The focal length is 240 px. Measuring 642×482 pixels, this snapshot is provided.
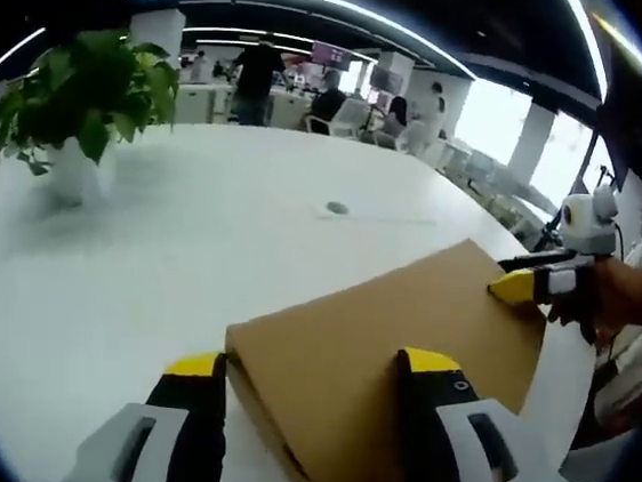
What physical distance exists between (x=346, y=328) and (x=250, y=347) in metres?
0.05

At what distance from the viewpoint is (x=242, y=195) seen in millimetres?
392

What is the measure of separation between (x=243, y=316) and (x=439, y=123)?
3685mm

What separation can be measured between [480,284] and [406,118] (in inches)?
120.61

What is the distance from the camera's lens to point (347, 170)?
2.033 feet

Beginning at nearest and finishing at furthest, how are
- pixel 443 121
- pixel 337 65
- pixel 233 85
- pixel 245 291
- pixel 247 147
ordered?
pixel 245 291, pixel 247 147, pixel 233 85, pixel 337 65, pixel 443 121

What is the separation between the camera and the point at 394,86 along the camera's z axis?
119.60 inches

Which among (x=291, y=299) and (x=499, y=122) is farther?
(x=499, y=122)

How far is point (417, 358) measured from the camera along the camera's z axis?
0.327 ft

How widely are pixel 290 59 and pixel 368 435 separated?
6598 mm

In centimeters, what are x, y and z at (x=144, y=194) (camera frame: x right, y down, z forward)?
(-30.0, -8.2, 32.6)

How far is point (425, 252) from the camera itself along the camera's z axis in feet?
1.30

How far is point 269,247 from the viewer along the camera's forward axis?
307 millimetres

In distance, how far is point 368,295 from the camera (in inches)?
5.71

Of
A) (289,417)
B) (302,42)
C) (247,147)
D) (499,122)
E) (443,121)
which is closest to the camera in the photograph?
(289,417)

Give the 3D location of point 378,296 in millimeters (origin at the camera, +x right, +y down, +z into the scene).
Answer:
(37, 35, 147)

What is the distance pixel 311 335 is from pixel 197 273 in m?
0.18

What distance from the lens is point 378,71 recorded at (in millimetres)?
2835

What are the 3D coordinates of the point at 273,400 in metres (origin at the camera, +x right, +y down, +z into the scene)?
(-0.019, 0.065, 0.082)

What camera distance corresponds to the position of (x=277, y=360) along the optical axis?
0.10m

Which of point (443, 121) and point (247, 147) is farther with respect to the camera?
point (443, 121)

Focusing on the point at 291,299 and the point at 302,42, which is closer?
the point at 291,299

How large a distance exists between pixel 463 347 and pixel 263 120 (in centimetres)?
286.3
